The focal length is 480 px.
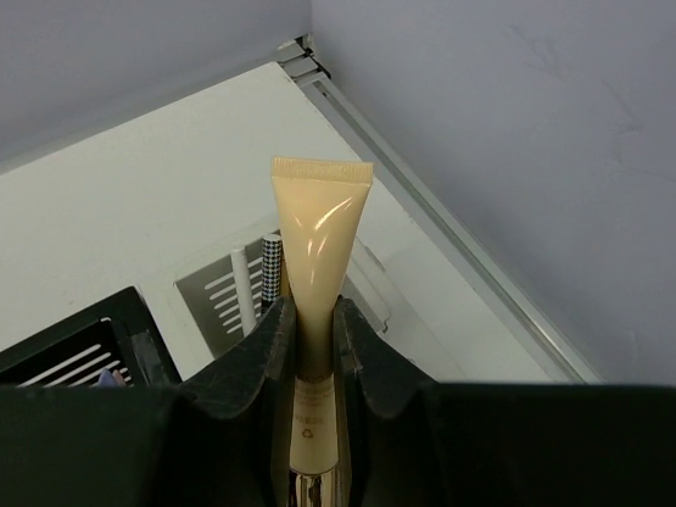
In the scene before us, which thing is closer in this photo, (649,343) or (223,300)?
(223,300)

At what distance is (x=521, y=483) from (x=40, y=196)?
478 millimetres

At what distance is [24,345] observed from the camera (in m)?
0.214

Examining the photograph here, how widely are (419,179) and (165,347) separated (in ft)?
1.008

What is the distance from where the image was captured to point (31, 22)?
379 millimetres

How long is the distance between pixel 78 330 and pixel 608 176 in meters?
0.312

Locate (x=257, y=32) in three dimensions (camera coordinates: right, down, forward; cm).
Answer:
(-8.7, -24.0, 51.0)

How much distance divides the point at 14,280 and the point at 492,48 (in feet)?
1.329

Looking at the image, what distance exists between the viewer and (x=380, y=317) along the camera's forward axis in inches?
8.73

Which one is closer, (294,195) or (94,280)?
(294,195)

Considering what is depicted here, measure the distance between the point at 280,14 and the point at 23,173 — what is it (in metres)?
0.306

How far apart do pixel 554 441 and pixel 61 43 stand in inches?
19.48

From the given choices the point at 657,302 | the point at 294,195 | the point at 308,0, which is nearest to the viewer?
the point at 294,195

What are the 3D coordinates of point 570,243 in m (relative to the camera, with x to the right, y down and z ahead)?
(0.169, -0.008, 0.355)

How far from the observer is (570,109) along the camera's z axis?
0.302 meters

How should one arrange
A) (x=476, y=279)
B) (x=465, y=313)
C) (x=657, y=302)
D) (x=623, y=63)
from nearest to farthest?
(x=623, y=63)
(x=657, y=302)
(x=465, y=313)
(x=476, y=279)

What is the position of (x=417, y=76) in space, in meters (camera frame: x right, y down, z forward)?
(0.069, -0.155, 0.418)

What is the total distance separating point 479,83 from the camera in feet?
1.181

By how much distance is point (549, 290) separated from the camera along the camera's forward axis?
394 millimetres

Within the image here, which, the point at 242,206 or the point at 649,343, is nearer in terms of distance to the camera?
the point at 649,343

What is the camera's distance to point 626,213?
0.304 meters

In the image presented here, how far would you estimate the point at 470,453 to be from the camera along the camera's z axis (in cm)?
3.2

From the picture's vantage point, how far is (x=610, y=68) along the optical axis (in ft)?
0.880
